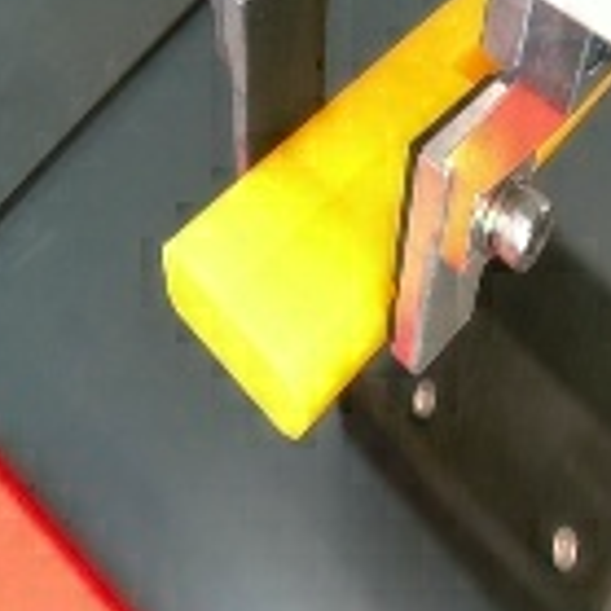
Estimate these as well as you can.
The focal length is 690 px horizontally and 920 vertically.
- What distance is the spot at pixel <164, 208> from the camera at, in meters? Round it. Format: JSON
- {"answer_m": 0.38}
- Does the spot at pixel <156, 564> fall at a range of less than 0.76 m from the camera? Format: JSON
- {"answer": true}
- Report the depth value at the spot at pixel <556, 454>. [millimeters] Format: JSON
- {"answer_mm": 297}
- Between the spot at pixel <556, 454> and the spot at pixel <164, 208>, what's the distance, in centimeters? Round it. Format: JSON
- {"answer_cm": 22}
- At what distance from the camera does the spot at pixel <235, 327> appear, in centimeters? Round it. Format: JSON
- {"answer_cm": 14}
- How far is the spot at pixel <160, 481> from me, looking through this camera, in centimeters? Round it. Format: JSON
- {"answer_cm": 32}
